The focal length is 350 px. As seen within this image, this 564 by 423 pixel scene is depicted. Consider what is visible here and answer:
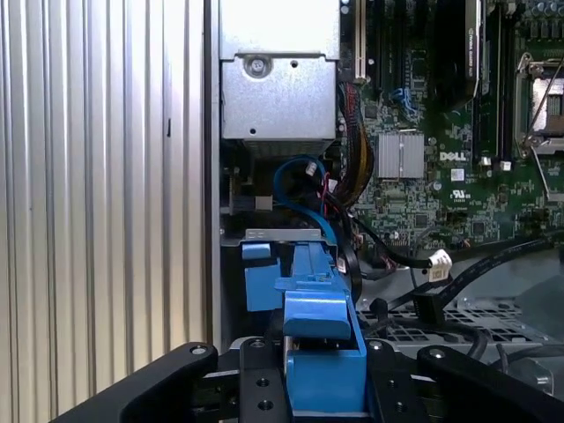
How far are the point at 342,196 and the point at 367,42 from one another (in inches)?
6.27

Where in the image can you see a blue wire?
(277,185)

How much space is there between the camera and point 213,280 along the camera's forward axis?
0.191m

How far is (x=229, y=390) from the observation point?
10.4cm

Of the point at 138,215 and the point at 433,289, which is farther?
the point at 138,215

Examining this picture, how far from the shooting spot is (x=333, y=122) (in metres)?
0.193

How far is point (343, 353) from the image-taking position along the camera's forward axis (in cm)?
10.5

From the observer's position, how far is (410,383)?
3.67 inches

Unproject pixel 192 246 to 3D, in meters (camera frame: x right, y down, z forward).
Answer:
(-0.093, 0.032, 0.359)

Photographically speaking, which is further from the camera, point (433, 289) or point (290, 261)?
point (433, 289)

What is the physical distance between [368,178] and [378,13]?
0.173 meters

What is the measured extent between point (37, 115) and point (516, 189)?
1.597ft

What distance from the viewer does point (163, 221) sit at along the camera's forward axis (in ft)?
1.173

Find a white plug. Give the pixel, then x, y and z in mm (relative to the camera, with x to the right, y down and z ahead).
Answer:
(436, 261), at (97, 29, 219)

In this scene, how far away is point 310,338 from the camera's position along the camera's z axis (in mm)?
113

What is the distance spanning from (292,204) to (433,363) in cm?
17.0

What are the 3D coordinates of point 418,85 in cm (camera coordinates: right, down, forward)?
(13.1, -12.6, 33.4)

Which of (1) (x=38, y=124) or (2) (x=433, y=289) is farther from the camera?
(1) (x=38, y=124)

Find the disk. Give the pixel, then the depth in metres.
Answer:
(322, 347), 0.112 metres

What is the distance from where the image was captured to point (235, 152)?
8.75 inches
